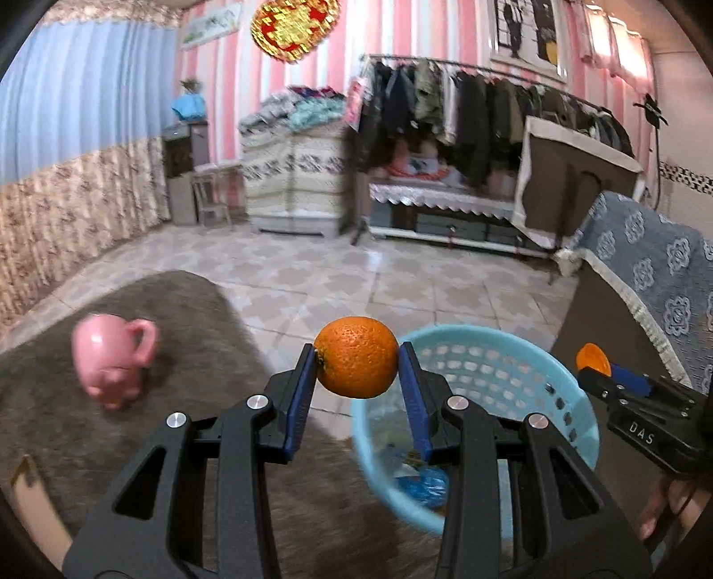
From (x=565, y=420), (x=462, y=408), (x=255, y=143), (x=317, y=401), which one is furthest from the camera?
(x=255, y=143)

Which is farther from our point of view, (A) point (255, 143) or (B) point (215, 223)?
(B) point (215, 223)

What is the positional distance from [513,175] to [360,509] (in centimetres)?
225.3

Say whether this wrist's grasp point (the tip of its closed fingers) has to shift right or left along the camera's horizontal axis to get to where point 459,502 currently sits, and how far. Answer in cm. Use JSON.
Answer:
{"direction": "right", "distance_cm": 2.2}

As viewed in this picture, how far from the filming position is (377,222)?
75.24 inches

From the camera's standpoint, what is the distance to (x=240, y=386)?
0.211 meters

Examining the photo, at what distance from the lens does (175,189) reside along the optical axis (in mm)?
2142

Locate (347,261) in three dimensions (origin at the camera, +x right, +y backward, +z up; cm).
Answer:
(-5.3, -162.5, 12.7)

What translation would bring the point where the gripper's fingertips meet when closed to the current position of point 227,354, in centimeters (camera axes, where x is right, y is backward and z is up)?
(-12.7, -11.5, -3.6)

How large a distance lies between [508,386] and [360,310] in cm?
91.4

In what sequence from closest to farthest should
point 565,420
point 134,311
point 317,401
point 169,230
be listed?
point 565,420 → point 134,311 → point 317,401 → point 169,230

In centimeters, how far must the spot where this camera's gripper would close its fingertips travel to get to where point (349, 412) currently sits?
69.9

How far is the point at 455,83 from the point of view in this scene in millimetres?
1295

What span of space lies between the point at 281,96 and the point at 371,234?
1268mm

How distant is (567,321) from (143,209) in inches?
124.58

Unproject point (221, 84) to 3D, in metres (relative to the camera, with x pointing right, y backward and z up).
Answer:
(-1.277, -1.867, 1.886)

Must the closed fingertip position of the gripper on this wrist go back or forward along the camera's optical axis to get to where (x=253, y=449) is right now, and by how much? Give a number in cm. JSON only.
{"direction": "back", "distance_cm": 7.5}

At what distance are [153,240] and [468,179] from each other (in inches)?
101.76

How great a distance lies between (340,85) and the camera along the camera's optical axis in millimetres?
1781

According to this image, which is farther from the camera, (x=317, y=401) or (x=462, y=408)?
(x=317, y=401)

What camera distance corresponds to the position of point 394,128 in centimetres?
144.5

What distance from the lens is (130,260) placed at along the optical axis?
1.611 m

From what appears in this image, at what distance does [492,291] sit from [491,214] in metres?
0.627

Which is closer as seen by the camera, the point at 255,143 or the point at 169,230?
the point at 255,143

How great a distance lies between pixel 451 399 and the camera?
0.248 feet

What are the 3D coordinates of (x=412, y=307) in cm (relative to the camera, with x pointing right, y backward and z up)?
(25.4, -122.0, -10.9)

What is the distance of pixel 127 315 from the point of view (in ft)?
0.844
